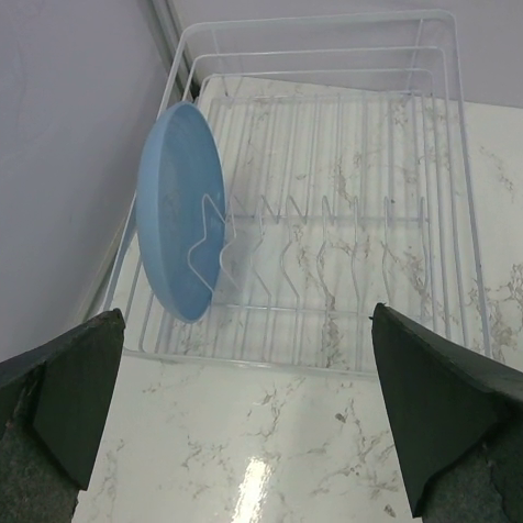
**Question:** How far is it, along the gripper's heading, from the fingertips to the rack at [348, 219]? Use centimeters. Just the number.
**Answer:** 27.8

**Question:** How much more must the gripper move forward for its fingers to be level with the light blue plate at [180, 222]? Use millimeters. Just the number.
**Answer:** 196

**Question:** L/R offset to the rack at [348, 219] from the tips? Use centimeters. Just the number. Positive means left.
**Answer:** -11.5

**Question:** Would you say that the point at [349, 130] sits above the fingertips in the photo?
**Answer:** yes

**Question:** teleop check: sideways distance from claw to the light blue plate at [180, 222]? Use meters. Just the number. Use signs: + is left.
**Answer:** 0.061

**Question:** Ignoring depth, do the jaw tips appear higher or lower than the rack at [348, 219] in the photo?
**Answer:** lower

